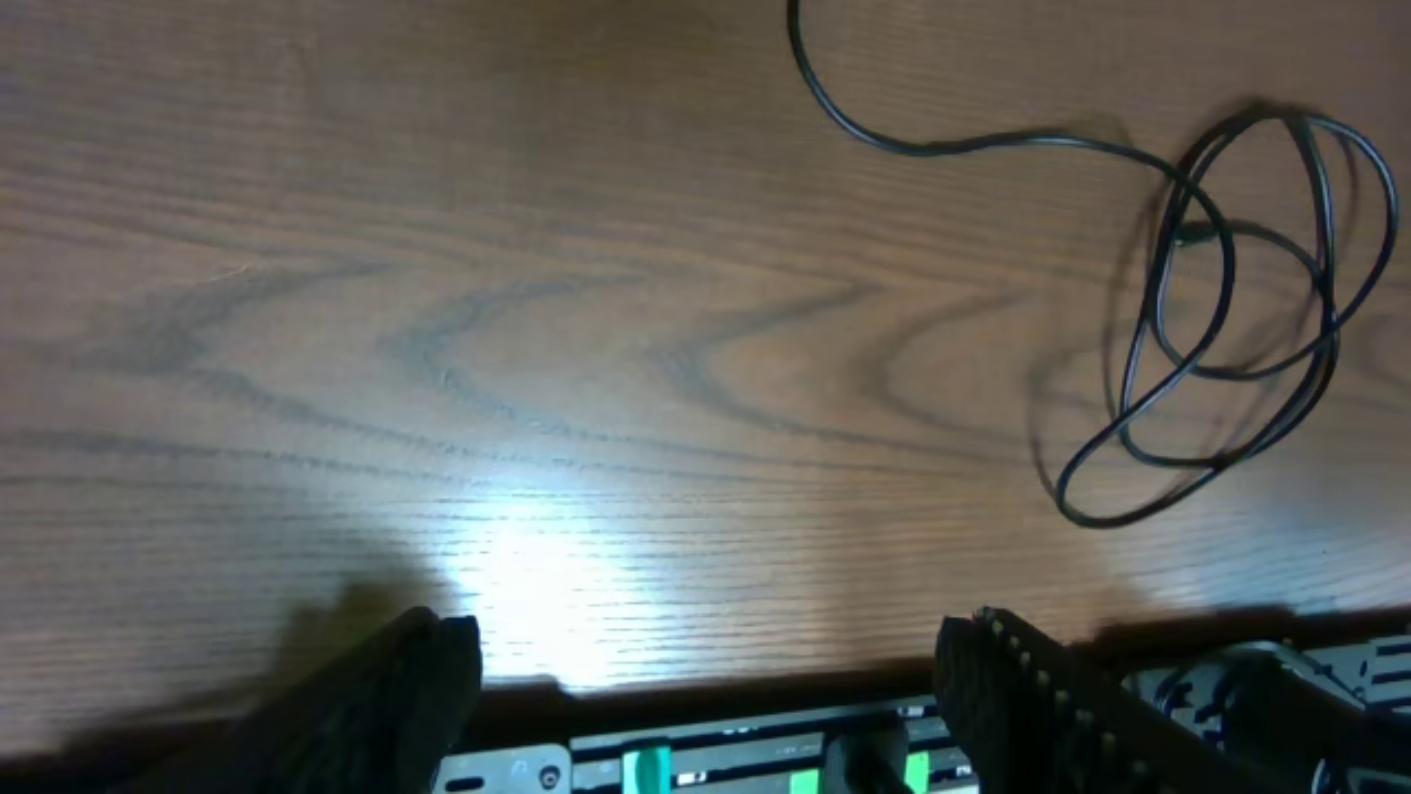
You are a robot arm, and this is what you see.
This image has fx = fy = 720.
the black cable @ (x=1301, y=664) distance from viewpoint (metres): 0.423
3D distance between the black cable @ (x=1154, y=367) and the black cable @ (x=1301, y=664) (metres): 0.207
